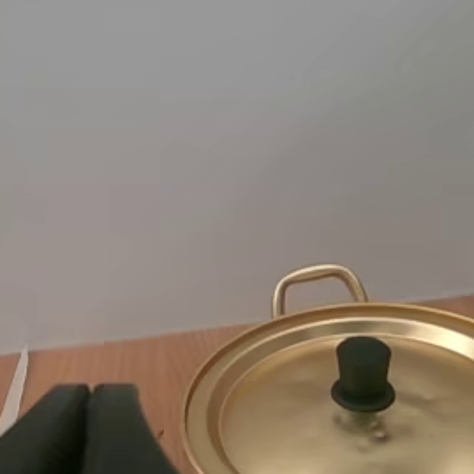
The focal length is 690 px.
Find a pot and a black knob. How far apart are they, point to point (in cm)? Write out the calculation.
Pot: pixel (393, 443), depth ≈ 28.5 cm
Black knob: pixel (362, 390), depth ≈ 30.2 cm
Gap in the image plane ≈ 2.1 cm
Depth gap = 30.2 - 28.5 = 1.7 cm
Straight-line distance = √(gap in the image plane² + depth gap²) = √(2.1² + 1.7²) = 2.7 cm
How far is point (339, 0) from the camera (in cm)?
43.1
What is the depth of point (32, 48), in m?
0.443
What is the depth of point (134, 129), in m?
0.467
